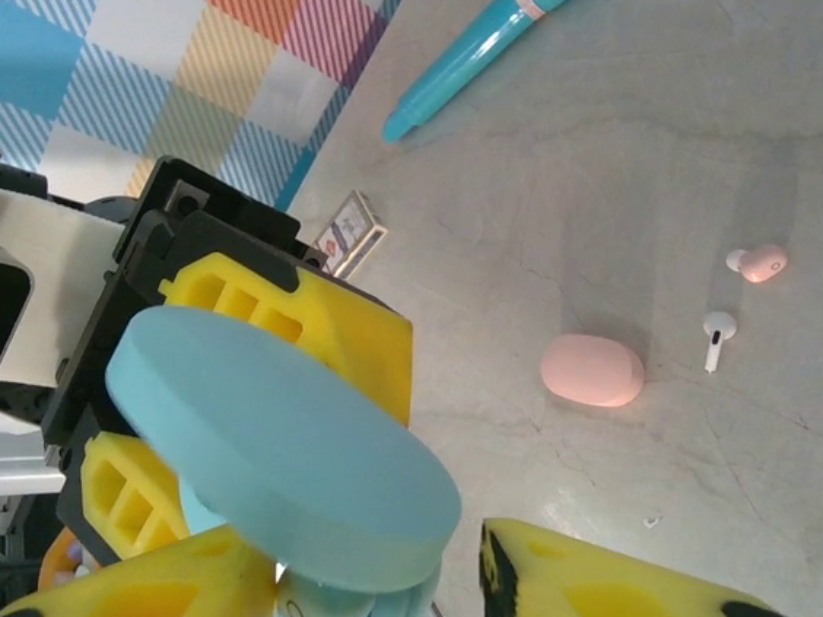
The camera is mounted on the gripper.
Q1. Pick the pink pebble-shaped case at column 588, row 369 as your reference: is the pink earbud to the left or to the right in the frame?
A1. right

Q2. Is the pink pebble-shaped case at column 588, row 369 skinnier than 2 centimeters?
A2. nope

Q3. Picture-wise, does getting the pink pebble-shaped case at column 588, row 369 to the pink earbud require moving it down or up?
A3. up

